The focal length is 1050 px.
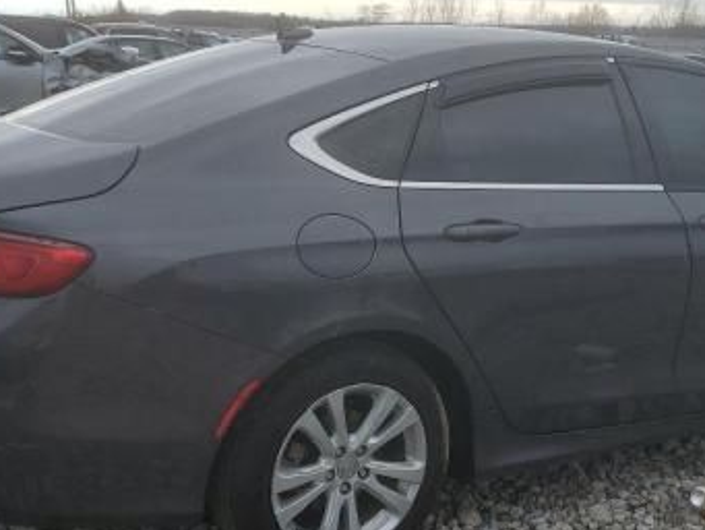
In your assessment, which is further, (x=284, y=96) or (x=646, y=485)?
(x=646, y=485)

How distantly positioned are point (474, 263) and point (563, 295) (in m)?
0.36

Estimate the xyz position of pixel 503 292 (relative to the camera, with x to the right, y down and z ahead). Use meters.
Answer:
(0.44, 0.08, 3.08)

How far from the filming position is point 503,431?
321cm

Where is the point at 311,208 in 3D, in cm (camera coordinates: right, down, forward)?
(-11, -15, 282)

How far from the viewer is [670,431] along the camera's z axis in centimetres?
360

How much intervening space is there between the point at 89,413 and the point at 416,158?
115 cm

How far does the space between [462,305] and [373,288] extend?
0.31m

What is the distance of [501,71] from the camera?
3307 millimetres

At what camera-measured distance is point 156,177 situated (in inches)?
108

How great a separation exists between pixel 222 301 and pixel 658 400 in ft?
5.39

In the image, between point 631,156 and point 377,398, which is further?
point 631,156

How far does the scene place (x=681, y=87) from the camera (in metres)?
3.66

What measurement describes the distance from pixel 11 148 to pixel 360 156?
957mm

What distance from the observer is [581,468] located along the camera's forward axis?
3892mm

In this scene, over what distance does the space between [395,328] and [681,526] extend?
1.35 meters

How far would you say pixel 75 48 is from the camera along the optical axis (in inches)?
726

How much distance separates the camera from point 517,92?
3.31m

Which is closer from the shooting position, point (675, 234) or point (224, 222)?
point (224, 222)

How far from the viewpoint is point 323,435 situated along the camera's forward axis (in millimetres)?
2878

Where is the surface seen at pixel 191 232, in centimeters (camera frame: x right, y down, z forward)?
(-40, -8, 267)
